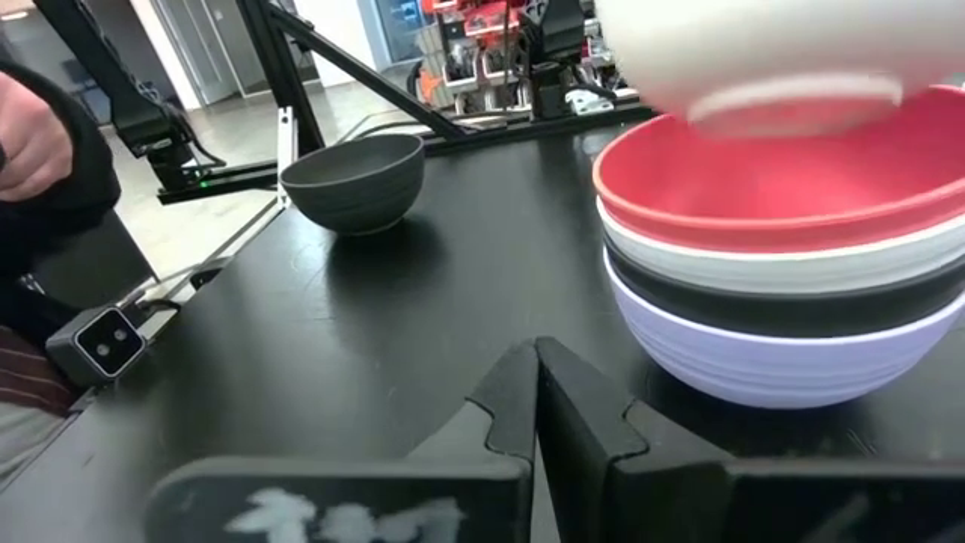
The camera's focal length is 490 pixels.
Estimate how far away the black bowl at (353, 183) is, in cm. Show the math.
Physical size ~ 12.2 cm
Edges: (292, 203), (423, 172)
Apparent size = sqrt((423 - 292)**2 + (203 - 172)**2) = 135 px
Distance from the camera = focal length * physical size / apparent size = 490 * 12.2 / 135 = 44.3 cm
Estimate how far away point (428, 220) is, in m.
0.477
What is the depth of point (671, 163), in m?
0.256
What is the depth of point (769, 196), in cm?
25.1
